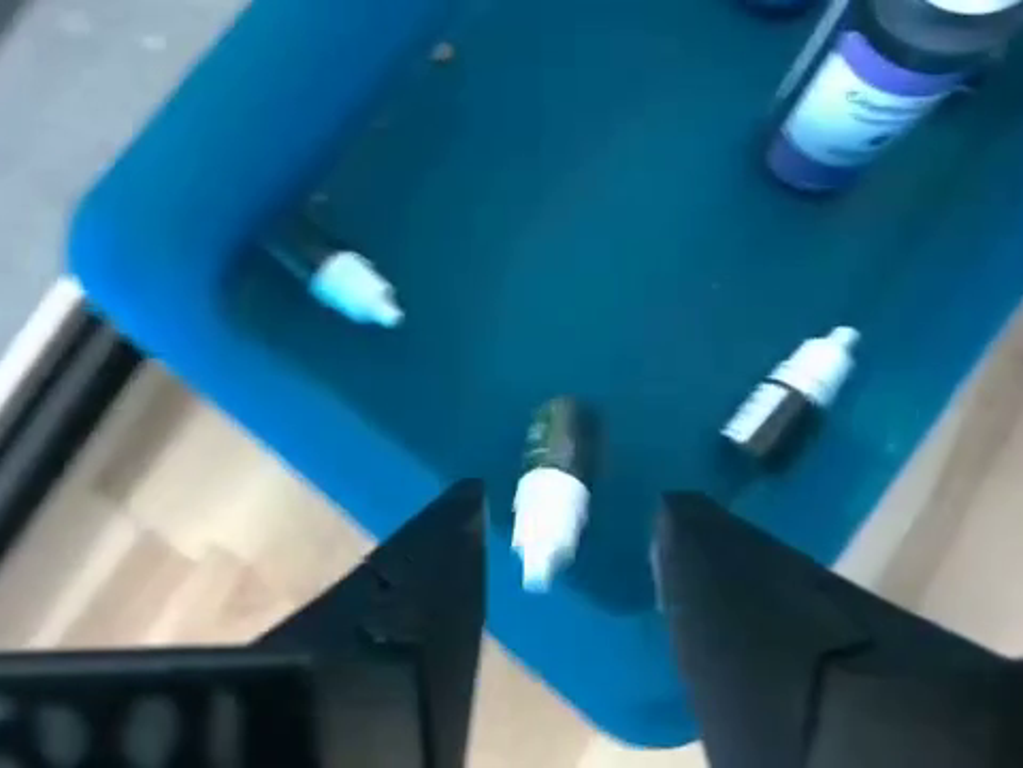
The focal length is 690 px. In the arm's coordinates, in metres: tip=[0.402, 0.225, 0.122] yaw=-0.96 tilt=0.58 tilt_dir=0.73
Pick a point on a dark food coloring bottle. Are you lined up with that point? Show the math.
Dark food coloring bottle: at (550, 489)
Spot straight below the gripper: (575, 528)
Gap right in the image ≈ -0.006 m
Gap up in the image ≈ 0.010 m
Image right, in the arm's axes = (cos(yaw), sin(yaw)) = (cos(-0.96), sin(-0.96)) = (0.574, -0.819)
Image up, in the arm's axes = (-sin(yaw), cos(yaw)) = (0.819, 0.574)
Move = gap right × image right + gap up × image up = -0.006 × (0.574, -0.819) + 0.010 × (0.819, 0.574) = (0.005, 0.011) m
Goal = tip + move = (0.402, 0.225) + (0.005, 0.011) = (0.407, 0.236) m
Length of the move = √(0.005² + 0.011²) = 0.012 m
Lined up (within 0.02 m)? 0.012 < 0.02, so yes
